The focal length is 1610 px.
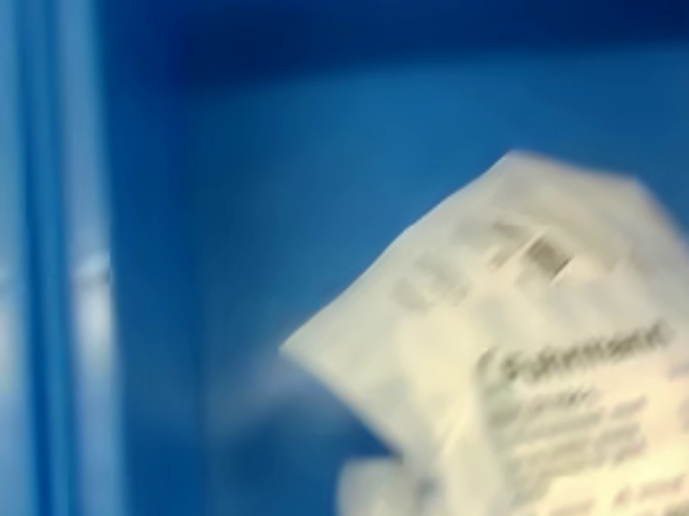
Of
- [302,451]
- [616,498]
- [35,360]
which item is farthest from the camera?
[302,451]

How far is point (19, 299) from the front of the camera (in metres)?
0.268

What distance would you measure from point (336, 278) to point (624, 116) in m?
0.081

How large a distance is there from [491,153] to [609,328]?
9.3 cm

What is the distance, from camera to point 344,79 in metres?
0.416

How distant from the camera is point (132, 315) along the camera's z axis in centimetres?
28.9

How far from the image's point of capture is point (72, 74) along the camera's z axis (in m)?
0.285

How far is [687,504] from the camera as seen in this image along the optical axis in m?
0.317

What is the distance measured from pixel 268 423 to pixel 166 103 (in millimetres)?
79

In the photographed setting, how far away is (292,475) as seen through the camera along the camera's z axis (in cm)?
37.6

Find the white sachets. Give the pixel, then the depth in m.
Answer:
(564, 470), 0.313 m

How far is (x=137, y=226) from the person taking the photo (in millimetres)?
309

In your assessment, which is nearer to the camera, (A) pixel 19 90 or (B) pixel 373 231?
(A) pixel 19 90

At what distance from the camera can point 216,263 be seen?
1.302ft

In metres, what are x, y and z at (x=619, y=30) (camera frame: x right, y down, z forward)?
(0.067, -0.056, 0.414)

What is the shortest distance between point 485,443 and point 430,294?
4.1 centimetres

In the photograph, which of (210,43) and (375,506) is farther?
(210,43)

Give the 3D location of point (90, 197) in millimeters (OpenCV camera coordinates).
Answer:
(-44, -11, 277)
